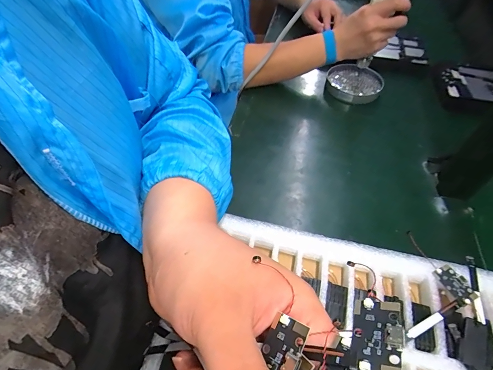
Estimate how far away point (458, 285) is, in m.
0.272
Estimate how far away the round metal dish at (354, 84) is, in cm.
62.9
